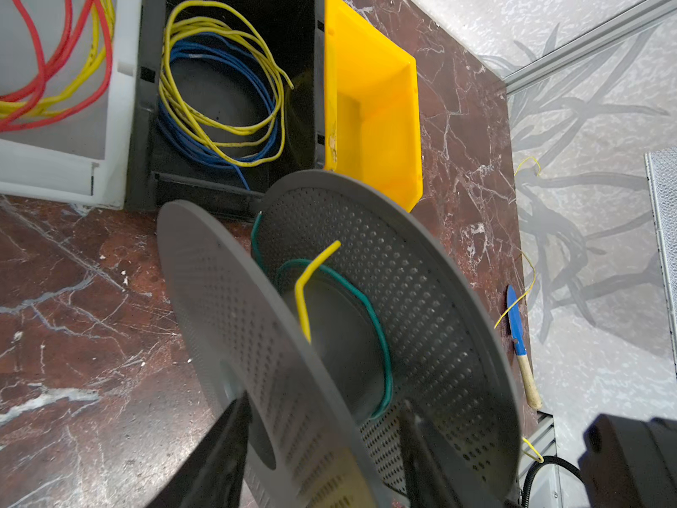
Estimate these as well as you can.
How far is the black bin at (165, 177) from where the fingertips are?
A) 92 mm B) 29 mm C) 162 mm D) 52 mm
C

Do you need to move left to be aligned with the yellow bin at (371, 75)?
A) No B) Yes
A

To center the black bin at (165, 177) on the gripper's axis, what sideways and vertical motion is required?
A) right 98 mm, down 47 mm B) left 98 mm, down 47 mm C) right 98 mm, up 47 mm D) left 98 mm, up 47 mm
D

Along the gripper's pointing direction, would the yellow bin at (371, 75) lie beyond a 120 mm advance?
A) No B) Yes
B

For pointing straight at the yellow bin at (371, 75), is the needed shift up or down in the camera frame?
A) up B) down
A

